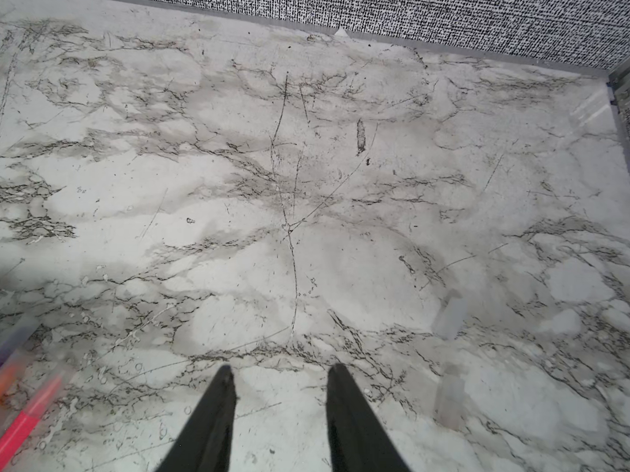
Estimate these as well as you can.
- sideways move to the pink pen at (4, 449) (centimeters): 21 to the left
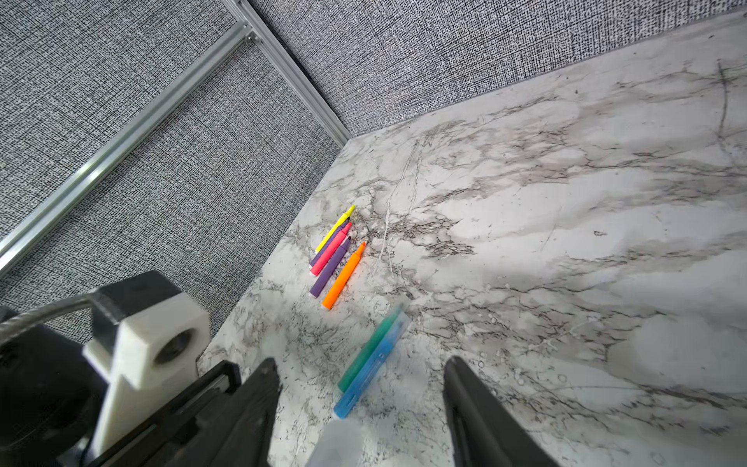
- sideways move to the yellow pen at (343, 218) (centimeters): 5 to the left
